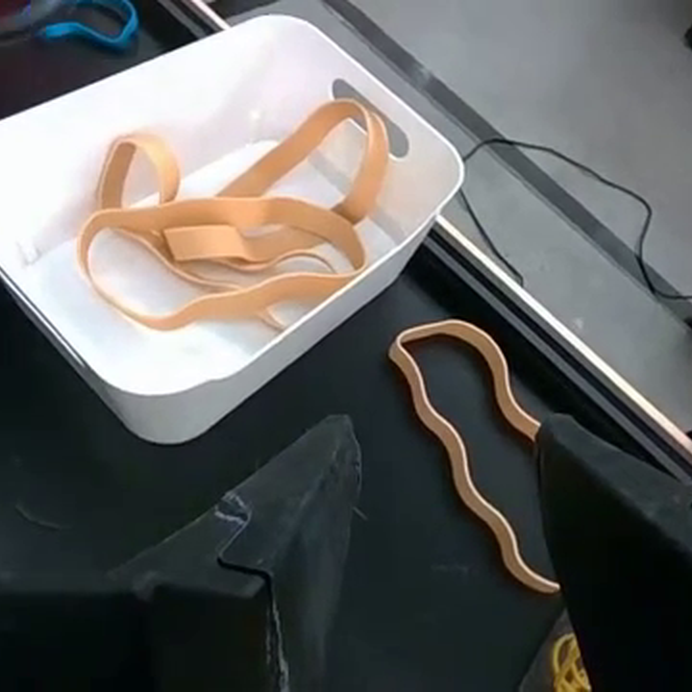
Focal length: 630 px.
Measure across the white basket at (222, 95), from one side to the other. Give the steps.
Actual size ≈ 14.7 cm
Edges: (117, 76), (323, 334)
Apparent size = sqrt((323 - 117)^2 + (334 - 76)^2) = 330 px
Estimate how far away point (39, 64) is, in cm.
37.1
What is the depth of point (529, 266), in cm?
154.9
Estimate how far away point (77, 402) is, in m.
0.285
